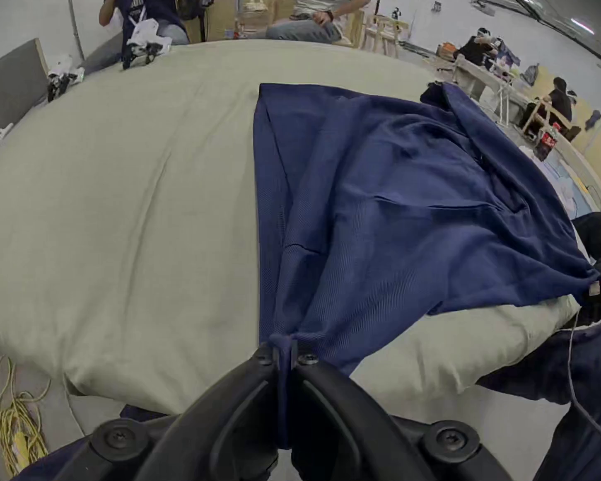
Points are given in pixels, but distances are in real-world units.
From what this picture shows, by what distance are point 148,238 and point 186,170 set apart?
98 mm

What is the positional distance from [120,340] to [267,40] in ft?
3.71

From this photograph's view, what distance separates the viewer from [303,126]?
0.951ft

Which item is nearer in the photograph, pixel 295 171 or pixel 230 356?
pixel 230 356

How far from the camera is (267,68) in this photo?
0.48 m

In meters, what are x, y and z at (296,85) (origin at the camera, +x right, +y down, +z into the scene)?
(-0.003, -0.275, 0.360)

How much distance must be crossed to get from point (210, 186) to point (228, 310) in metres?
0.14

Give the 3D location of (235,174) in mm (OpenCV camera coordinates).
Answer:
(-71, -73, 245)

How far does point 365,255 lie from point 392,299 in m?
0.04

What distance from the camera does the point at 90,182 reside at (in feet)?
0.73

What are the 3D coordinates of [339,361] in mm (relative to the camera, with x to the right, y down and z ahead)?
(27, 81, 143)

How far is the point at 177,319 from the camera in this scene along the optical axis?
0.15 metres

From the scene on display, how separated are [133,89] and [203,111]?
0.32 meters

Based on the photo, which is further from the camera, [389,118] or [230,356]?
[389,118]

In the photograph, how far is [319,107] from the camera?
1.061ft

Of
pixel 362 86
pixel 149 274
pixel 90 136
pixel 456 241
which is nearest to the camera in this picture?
pixel 149 274

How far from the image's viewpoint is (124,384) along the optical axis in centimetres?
12.0

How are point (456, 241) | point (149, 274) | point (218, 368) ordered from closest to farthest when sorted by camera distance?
point (218, 368) → point (149, 274) → point (456, 241)

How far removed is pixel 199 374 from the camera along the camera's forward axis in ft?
0.45

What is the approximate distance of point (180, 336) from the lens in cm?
14.9

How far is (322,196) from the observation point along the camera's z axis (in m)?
0.22

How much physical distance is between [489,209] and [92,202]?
0.49 metres
